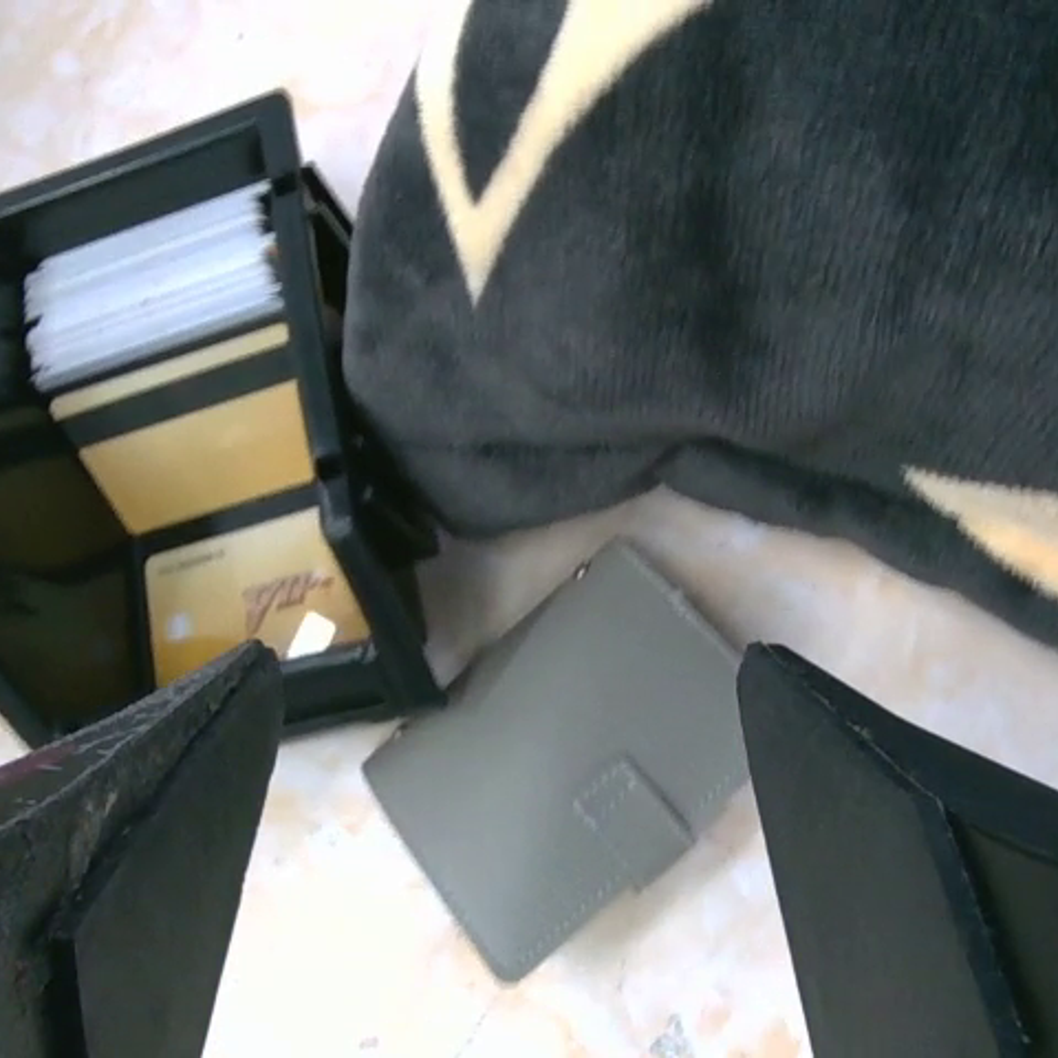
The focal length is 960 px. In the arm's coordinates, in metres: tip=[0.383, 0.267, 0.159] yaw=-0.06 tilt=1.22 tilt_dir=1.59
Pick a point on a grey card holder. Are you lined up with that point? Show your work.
Grey card holder: pixel (554, 783)
Spot straight below the gripper: (613, 756)
Offset right in the image ≈ -0.017 m
Offset up in the image ≈ -0.007 m
Image right, in the arm's axes = (cos(yaw), sin(yaw)) = (cos(-0.06), sin(-0.06)) = (0.998, -0.060)
Image up, in the arm's axes = (-sin(yaw), cos(yaw)) = (0.060, 0.998)
Move = offset right × image right + offset up × image up = -0.017 × (0.998, -0.060) + (-0.007) × (0.060, 0.998) = (-0.017, -0.006) m
Target = tip + move = (0.383, 0.267) + (-0.017, -0.006) = (0.366, 0.261) m
Length of the move = √((-0.017)² + (-0.006)²) = 0.018 m
Lined up (within 0.02 m)? 0.018 < 0.02, so yes
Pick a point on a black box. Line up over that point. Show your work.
Black box: pixel (40, 552)
Spot straight below the gripper: (613, 756)
Offset right in the image ≈ -0.167 m
Offset up in the image ≈ 0.060 m
Image right, in the arm's axes = (cos(yaw), sin(yaw)) = (cos(-0.06), sin(-0.06)) = (0.998, -0.060)
Image up, in the arm's axes = (-sin(yaw), cos(yaw)) = (0.060, 0.998)
Move = offset right × image right + offset up × image up = -0.167 × (0.998, -0.060) + 0.060 × (0.060, 0.998) = (-0.163, 0.070) m
Target = tip + move = (0.383, 0.267) + (-0.163, 0.070) = (0.220, 0.337) m
Length of the move = √((-0.163)² + 0.070²) = 0.177 m
Lined up before moving (within 0.02 m)? 0.177 ≥ 0.02, so no
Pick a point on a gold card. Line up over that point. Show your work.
Gold card: pixel (217, 457)
Spot straight below the gripper: (613, 756)
Offset right in the image ≈ -0.130 m
Offset up in the image ≈ 0.100 m
Image right, in the arm's axes = (cos(yaw), sin(yaw)) = (cos(-0.06), sin(-0.06)) = (0.998, -0.060)
Image up, in the arm's axes = (-sin(yaw), cos(yaw)) = (0.060, 0.998)
Move = offset right × image right + offset up × image up = -0.130 × (0.998, -0.060) + 0.100 × (0.060, 0.998) = (-0.124, 0.108) m
Target = tip + move = (0.383, 0.267) + (-0.124, 0.108) = (0.259, 0.375) m
Length of the move = √((-0.124)² + 0.108²) = 0.164 m
Lined up before moving (within 0.02 m)? 0.164 ≥ 0.02, so no
